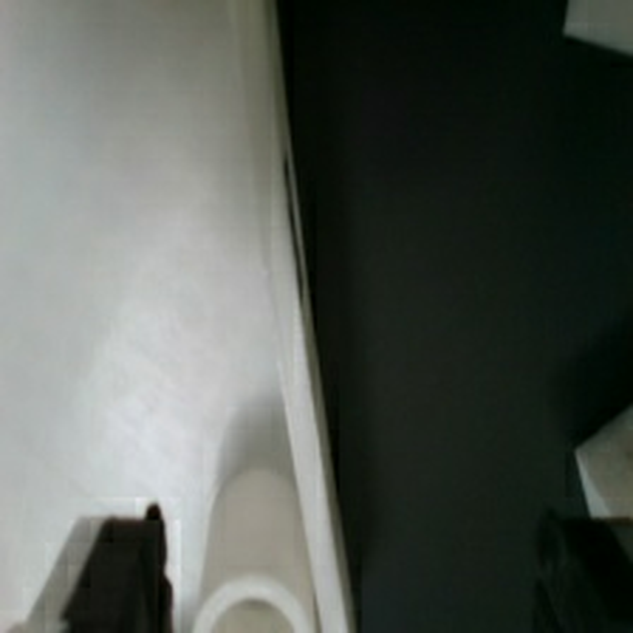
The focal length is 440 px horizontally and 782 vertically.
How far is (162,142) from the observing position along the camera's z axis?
11.6 centimetres

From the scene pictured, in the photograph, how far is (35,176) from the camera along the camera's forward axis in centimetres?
11.5

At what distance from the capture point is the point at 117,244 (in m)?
0.121

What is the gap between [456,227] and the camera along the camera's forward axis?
0.128 m

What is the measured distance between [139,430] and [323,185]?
6.8cm

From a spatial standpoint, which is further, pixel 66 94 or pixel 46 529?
pixel 46 529

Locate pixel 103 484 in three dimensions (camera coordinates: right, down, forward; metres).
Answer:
(-0.066, 0.030, 0.136)

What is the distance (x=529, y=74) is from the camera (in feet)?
0.390

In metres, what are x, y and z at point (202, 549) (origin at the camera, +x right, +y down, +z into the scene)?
(-0.038, 0.043, 0.144)

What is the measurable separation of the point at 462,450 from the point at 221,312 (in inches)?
3.16

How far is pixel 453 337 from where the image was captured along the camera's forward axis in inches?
5.34

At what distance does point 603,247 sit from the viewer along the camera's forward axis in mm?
131

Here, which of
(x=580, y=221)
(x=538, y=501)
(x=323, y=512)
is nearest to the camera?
(x=323, y=512)

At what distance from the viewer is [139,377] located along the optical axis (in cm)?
12.9

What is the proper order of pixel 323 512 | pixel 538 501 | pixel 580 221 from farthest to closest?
pixel 538 501 > pixel 580 221 > pixel 323 512

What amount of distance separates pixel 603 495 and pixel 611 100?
0.065 meters

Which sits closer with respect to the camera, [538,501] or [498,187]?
[498,187]

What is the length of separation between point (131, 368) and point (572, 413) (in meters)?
0.136

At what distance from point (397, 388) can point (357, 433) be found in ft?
0.049

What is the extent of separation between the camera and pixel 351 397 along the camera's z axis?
0.454ft

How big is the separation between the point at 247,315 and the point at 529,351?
8.6 cm

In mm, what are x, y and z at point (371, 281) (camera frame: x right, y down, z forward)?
(15, -5, 130)
